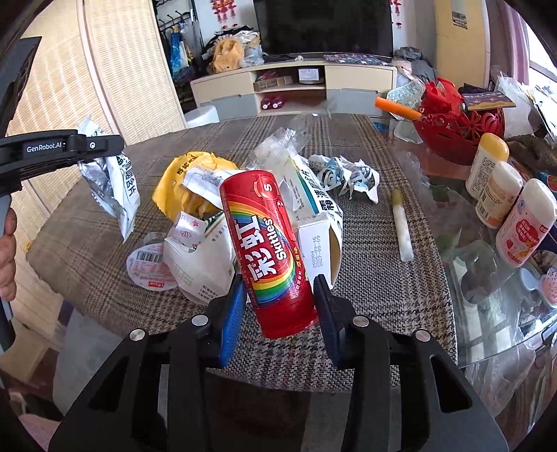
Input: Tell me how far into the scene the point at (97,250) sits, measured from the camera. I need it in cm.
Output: 25.1 cm.
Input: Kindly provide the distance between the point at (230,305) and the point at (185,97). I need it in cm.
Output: 212.1 cm.
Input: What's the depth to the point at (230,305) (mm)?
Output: 89 mm.
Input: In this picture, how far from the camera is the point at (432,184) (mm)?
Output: 384 mm.
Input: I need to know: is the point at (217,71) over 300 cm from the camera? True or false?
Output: False.
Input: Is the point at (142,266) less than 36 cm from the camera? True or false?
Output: True.
